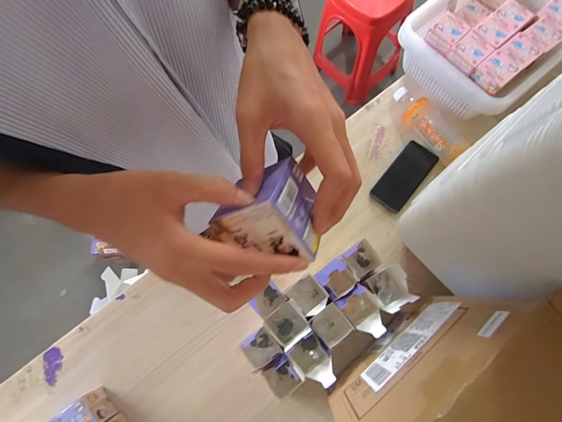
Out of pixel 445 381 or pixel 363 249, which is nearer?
pixel 445 381

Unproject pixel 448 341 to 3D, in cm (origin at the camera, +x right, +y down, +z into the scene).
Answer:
(20.7, 16.2, 39.3)

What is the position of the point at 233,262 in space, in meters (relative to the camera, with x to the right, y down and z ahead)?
(-0.031, 0.034, 0.207)

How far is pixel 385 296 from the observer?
603mm

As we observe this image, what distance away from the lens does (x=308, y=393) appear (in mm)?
605

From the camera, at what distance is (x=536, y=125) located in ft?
0.895

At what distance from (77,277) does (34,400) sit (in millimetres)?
1259

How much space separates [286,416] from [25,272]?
5.449 feet

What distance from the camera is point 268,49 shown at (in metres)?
0.235

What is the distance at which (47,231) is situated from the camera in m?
1.742

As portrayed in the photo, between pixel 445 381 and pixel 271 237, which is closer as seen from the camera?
pixel 271 237

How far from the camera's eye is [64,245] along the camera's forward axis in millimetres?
1748

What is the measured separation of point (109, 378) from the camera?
61.9 centimetres

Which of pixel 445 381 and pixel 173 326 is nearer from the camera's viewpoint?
pixel 445 381

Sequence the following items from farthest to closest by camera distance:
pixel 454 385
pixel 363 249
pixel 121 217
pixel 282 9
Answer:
pixel 363 249 → pixel 454 385 → pixel 282 9 → pixel 121 217

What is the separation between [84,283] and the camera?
1.726m

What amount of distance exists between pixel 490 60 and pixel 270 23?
548 millimetres

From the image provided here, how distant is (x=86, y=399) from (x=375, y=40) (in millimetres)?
1482

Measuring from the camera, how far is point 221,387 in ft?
2.023

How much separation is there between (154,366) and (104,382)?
94 mm

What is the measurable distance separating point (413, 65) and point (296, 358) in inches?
25.83

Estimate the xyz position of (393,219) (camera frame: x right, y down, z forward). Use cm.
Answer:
(24.1, 1.7, 68.3)

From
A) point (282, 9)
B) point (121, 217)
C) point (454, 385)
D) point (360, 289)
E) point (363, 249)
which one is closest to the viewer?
point (121, 217)
